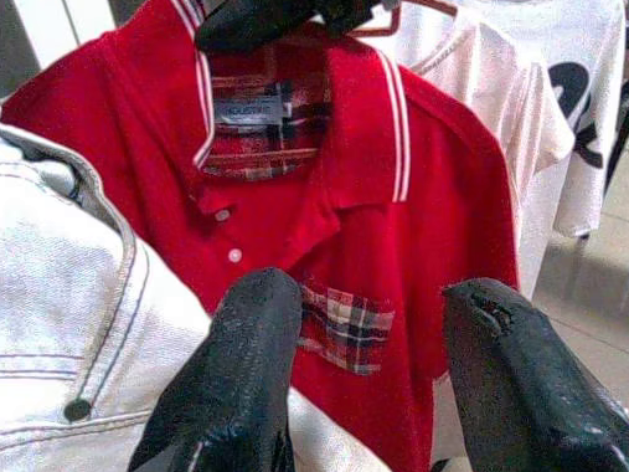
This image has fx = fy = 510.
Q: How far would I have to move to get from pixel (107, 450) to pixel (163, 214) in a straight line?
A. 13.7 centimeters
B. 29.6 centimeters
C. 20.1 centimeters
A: C. 20.1 centimeters
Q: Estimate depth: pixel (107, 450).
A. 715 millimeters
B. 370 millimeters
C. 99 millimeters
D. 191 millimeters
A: D. 191 millimeters
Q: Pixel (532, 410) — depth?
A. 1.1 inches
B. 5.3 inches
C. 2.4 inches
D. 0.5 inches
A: C. 2.4 inches
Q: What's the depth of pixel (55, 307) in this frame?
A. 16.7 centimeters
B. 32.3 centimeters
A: A. 16.7 centimeters
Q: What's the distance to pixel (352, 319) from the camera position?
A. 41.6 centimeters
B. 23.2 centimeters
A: A. 41.6 centimeters
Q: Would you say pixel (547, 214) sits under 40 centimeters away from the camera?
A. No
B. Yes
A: A. No
